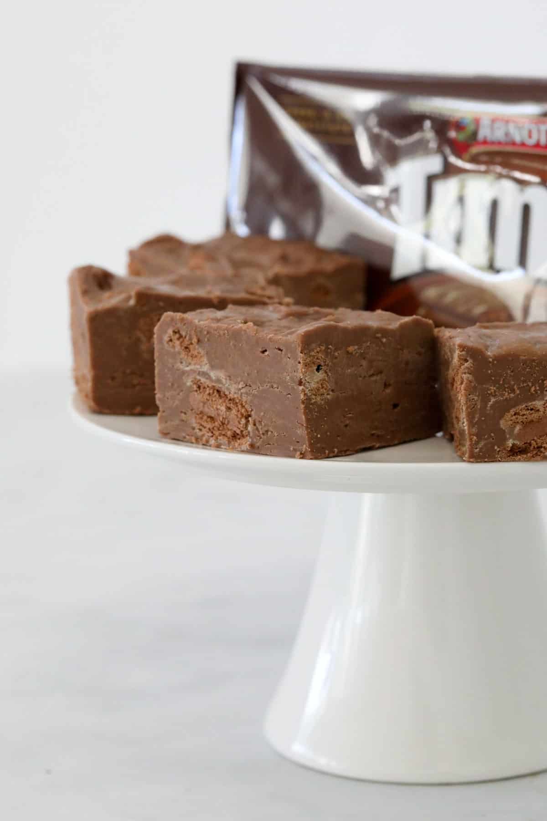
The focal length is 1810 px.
How far into the scene is the fudge square at (295, 379), counting from the camera in centimeters? Reply in plain English. -> 35.7 centimetres from the camera.
Depth check: which is nearer the camera, the spot at (137, 257) or the spot at (194, 349)? Reply in plain English. -> That's the spot at (194, 349).
What's the range from the camera to the spot at (357, 616) in centimeters? Reply in plain English. -> Estimated at 40.3 centimetres.
What is the distance between the camera and the spot at (530, 129) in centimeters? Reply in plain English. -> Roughly 48.5 centimetres from the viewpoint.
Report the point-to-point distance between the spot at (194, 349) and the fudge square at (295, 379). In centimeters, please. Reply in plain English. -> 2.9 centimetres
